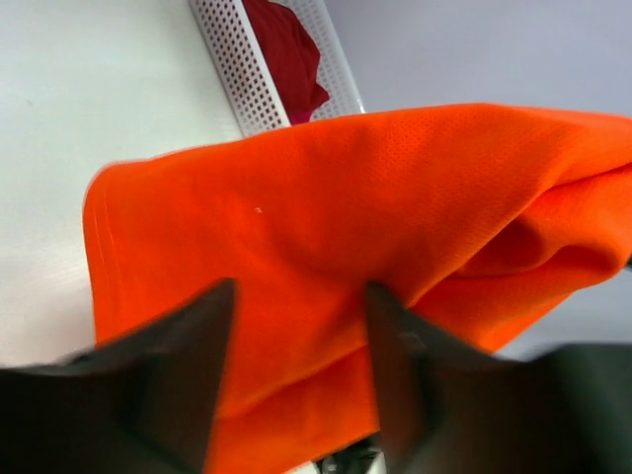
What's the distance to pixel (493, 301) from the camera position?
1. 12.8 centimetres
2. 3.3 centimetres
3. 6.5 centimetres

1

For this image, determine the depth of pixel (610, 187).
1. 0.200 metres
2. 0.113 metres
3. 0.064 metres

2

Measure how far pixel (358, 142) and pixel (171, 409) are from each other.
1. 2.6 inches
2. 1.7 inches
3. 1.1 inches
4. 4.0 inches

4

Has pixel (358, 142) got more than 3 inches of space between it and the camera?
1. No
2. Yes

2

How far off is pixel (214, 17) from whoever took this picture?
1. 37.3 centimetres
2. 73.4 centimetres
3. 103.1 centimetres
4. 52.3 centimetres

4

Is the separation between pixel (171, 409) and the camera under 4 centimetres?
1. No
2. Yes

1

